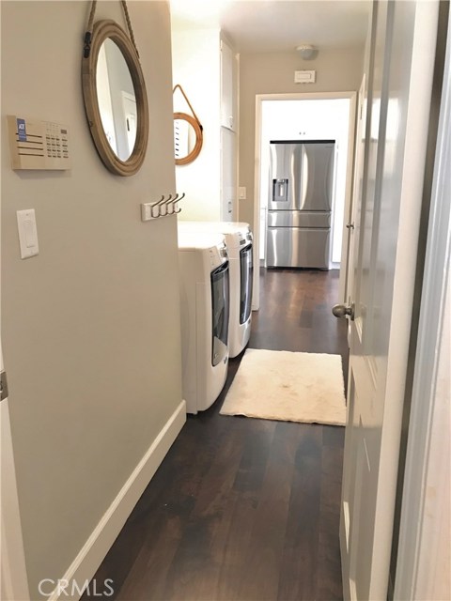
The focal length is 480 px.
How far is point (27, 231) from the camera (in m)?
1.24
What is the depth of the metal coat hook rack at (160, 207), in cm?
217.2
